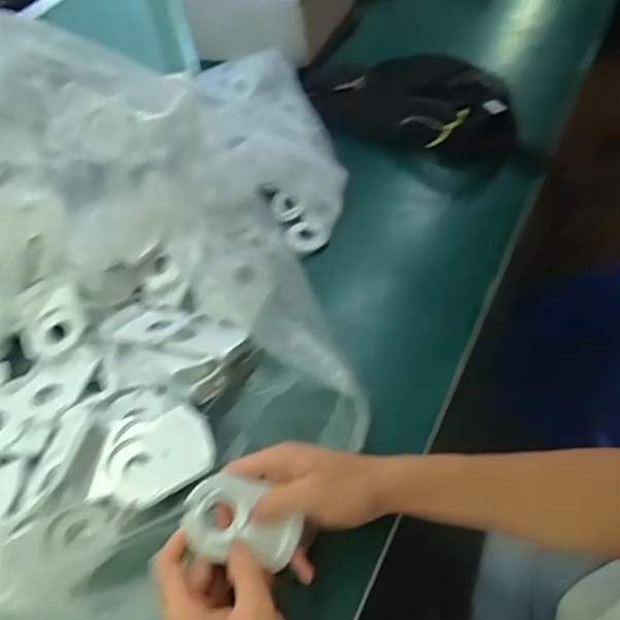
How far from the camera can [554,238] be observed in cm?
133.1

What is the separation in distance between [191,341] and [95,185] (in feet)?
0.66

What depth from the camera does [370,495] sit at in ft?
1.35

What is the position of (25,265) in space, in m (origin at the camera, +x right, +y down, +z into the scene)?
(-0.275, -0.043, 0.559)

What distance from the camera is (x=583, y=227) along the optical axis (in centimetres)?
134.1

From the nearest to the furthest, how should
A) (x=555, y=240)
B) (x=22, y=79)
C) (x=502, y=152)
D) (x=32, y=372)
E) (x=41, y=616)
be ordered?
(x=41, y=616) < (x=32, y=372) < (x=22, y=79) < (x=502, y=152) < (x=555, y=240)

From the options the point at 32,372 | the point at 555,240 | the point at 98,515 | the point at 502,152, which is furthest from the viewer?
the point at 555,240

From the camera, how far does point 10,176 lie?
1.817 ft

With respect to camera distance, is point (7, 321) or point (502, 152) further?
point (502, 152)

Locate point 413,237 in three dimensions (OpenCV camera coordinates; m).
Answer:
(0.120, -0.084, 0.673)

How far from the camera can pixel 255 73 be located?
75.5 centimetres

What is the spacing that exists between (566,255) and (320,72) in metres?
0.85

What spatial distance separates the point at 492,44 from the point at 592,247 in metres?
0.52

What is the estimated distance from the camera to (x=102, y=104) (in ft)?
1.94

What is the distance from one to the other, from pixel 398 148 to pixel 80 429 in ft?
1.55

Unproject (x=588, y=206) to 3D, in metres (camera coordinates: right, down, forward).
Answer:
(0.633, -0.235, 1.319)

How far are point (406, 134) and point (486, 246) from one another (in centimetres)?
16.4

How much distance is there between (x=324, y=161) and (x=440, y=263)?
176mm

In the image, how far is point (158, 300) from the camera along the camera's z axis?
57.9 cm

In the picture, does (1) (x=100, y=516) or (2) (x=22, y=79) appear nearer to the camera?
(1) (x=100, y=516)

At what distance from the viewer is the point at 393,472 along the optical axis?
16.40 inches

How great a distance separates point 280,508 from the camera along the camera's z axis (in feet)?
1.35

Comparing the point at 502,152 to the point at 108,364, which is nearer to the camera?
the point at 108,364
